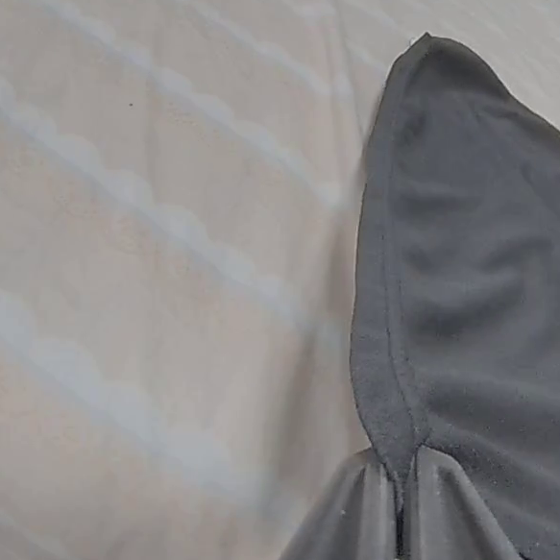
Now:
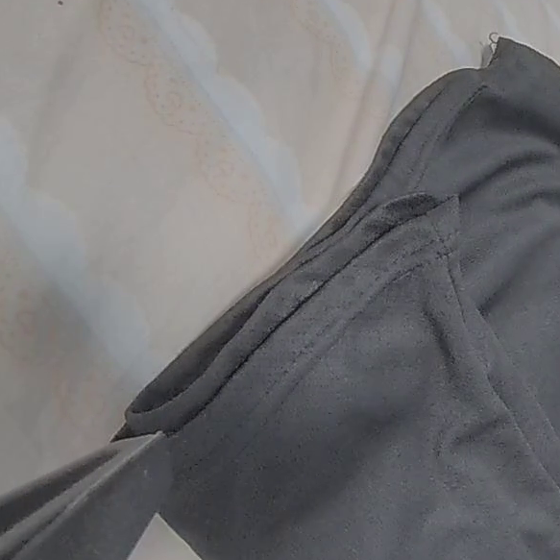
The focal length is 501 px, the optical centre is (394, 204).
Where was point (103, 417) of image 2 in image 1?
[247, 320]
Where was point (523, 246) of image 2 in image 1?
[481, 175]
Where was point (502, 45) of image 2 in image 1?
[413, 53]
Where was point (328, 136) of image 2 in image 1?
[321, 139]
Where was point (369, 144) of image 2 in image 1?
[348, 137]
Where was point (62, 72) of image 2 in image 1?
[151, 140]
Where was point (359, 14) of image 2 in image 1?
[309, 65]
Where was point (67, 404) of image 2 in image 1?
[223, 317]
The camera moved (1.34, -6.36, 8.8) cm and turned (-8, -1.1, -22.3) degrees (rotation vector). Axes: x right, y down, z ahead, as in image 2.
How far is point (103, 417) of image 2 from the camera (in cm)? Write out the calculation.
In image 1: (247, 320)
Lens distortion: too large to triangulate
Estimated depth ≈ 11.9 cm
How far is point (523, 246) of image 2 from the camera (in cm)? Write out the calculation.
In image 1: (481, 175)
Lens distortion: small
With the camera's turn undone = (481, 175) rotated by (8, 1.1, 22.3) degrees = (510, 143)
Disparity in y = 143 - 246 = -103 px
Pixels from centre = 143 - 204 = -61 px
Depth = (focal length × move down - pixels from centre × move ahead) / disparity = (501 × (-6.36) - (-61) × 8.8) / (-103) = (-3186.36 - (-536.8)) / (-103) = -2649.56 / (-103) = 25.7 cm
